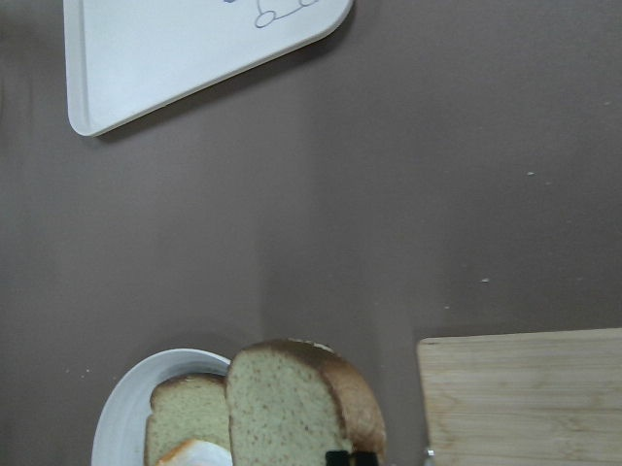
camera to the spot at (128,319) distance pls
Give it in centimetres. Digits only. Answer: 40.1
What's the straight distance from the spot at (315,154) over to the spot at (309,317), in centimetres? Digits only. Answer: 12.0
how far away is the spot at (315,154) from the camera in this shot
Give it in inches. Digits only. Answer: 13.1
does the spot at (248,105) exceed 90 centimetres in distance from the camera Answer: no
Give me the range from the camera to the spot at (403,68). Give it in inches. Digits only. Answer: 12.2
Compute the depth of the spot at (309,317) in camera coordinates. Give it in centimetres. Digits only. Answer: 32.2
